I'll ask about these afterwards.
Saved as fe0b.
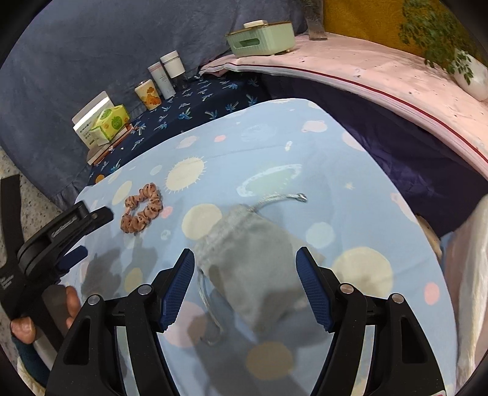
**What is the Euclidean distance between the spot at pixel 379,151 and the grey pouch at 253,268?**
approximately 52.7 cm

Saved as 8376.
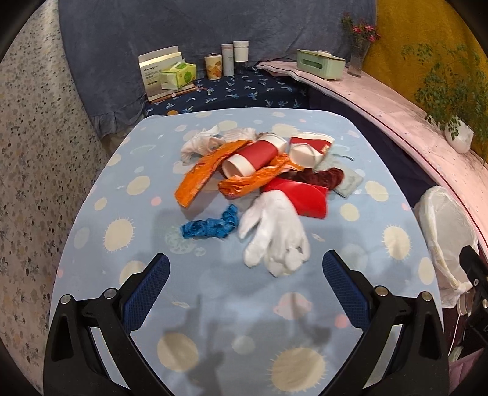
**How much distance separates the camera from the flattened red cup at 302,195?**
approximately 24.8 cm

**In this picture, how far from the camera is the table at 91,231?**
approximately 25.0 cm

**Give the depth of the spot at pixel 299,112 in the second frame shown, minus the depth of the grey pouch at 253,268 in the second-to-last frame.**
33.5 cm

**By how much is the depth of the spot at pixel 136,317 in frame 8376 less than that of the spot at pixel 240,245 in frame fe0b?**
9.3 cm

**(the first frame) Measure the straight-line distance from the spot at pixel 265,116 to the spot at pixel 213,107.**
approximately 34.2 cm

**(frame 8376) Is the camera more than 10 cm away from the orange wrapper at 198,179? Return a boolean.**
true

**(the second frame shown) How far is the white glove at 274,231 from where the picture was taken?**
approximately 22.6 cm

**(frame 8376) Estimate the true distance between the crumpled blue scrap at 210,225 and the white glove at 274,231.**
approximately 8.3 cm

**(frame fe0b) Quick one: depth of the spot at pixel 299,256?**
approximately 10.8 cm

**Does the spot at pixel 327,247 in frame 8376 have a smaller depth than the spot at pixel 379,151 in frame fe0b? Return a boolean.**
true

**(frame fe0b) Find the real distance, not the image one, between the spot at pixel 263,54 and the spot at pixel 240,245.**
approximately 56.5 cm

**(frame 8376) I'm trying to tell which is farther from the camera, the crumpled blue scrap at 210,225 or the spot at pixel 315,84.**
the spot at pixel 315,84

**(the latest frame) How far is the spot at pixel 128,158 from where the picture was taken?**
approximately 38.1 cm

